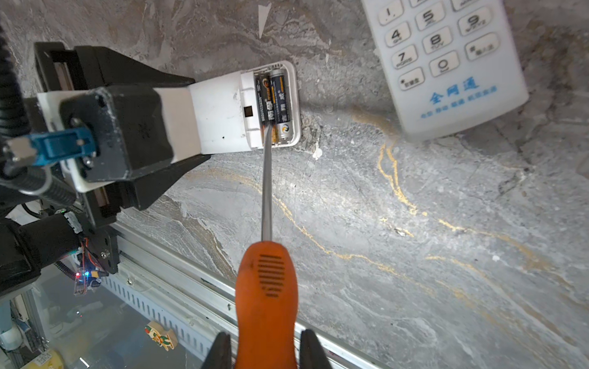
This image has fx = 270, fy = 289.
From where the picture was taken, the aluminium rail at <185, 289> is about 12.2 inches away.
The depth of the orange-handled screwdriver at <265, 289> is 3.3 inches.
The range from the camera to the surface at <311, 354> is 2.8 inches.
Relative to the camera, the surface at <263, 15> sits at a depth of 7.3 inches.
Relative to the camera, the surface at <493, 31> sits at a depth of 5.0 inches.
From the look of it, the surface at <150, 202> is 6.9 inches from the camera.
